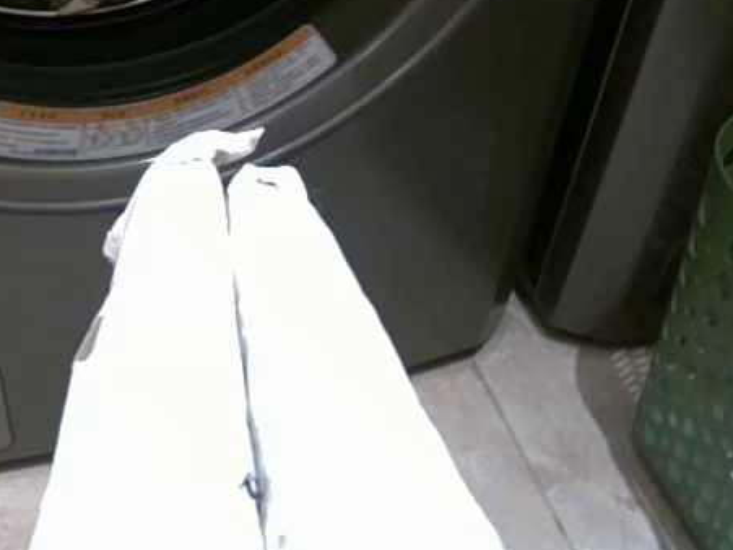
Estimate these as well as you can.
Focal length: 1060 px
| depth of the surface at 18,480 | 86.4 cm |
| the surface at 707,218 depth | 77.2 cm |
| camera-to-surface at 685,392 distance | 84.8 cm |
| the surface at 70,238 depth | 70.2 cm |
